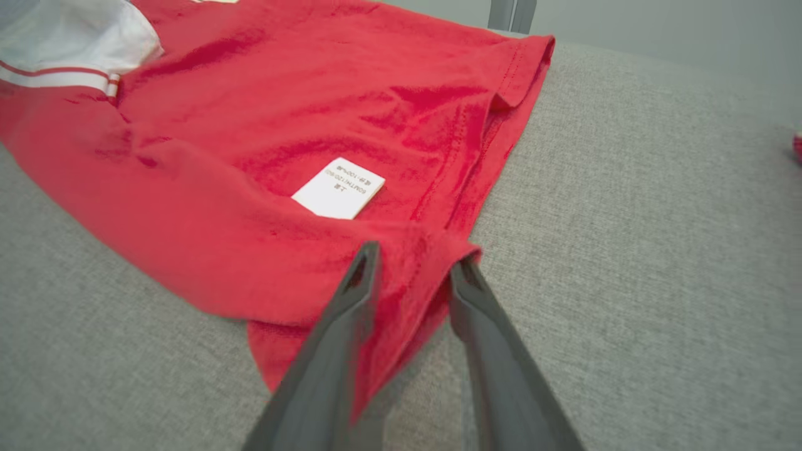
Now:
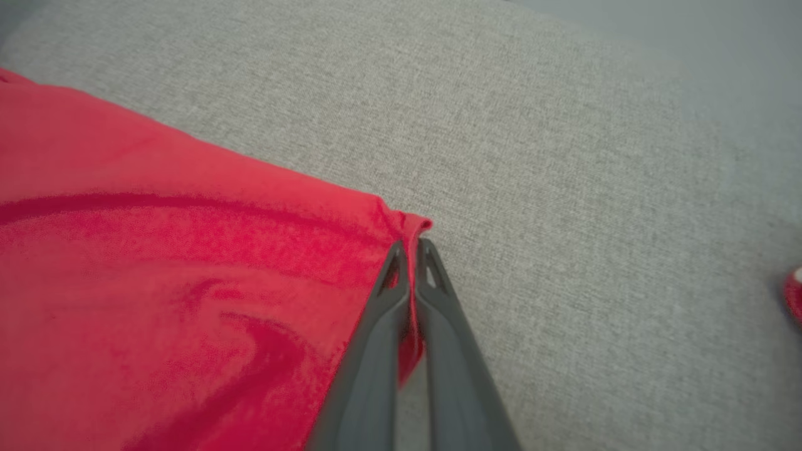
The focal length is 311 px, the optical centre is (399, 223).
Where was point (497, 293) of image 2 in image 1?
[596, 146]
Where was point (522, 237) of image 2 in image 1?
[605, 123]
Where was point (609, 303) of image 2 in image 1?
[674, 153]
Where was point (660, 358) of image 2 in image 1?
[720, 181]
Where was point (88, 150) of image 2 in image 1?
[321, 82]
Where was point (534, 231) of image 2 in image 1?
[611, 121]
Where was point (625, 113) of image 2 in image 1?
[654, 74]
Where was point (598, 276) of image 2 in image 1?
[662, 141]
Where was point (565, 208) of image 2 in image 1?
[628, 112]
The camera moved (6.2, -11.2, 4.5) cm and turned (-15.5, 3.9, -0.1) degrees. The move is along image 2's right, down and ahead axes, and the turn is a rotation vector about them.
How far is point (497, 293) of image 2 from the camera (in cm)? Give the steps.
Match in image 1: (596, 146)
Lens distortion: small
Corrected for the turn = (596, 146) rotated by (15.5, -3.9, 0.1) degrees = (587, 54)
Shift in y = 54 - 293 = -239 px
Pixels from centre = 54 - 223 = -169 px
Depth = (focal length · move down - pixels from centre · move ahead) / shift = (311 · (-11.2) - (-169) · 4.5) / (-239) = (-3483.2 - (-760.5)) / (-239) = -2722.7 / (-239) = 11.4 cm
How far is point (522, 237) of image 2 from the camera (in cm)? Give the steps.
Match in image 1: (605, 123)
Lens distortion: small
Corrected for the turn = (605, 123) rotated by (15.5, -3.9, 0.1) degrees = (601, 26)
Shift in y = 26 - 237 = -211 px
Pixels from centre = 26 - 223 = -197 px
Depth = (focal length · move down - pixels from centre · move ahead) / shift = (311 · (-11.2) - (-197) · 4.5) / (-211) = (-3483.2 - (-886.5)) / (-211) = -2596.7 / (-211) = 12.3 cm
